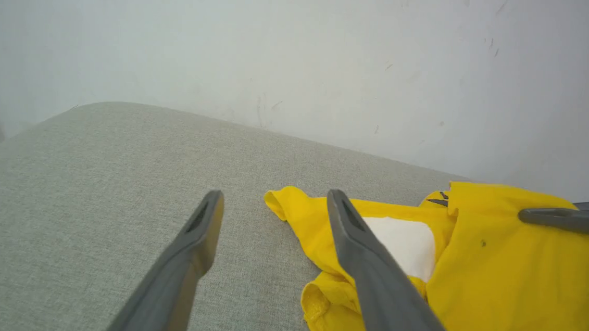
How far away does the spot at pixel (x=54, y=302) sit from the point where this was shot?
approx. 15.7 cm
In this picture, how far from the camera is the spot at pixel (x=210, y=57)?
approx. 52.4 cm
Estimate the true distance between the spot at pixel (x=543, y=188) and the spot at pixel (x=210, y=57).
approx. 83.8 cm
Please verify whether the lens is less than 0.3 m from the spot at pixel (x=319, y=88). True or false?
false
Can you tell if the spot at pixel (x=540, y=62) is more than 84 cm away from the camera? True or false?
false
